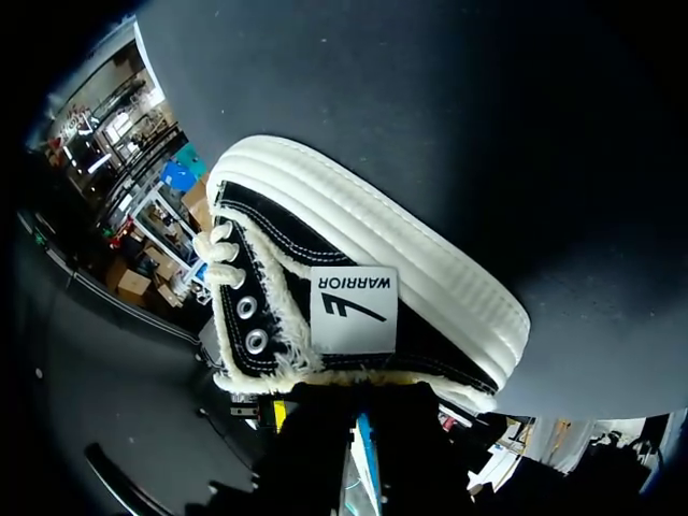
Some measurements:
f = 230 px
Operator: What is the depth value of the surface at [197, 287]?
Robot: 262.3 cm.
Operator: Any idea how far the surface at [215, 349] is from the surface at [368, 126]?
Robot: 418.7 cm.
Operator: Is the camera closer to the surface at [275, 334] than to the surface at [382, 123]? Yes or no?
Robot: No.
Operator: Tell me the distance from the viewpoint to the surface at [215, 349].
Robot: 317.0 cm.
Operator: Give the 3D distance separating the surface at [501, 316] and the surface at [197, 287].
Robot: 347.1 cm.
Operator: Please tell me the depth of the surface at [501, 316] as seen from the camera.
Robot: 8.4 cm.
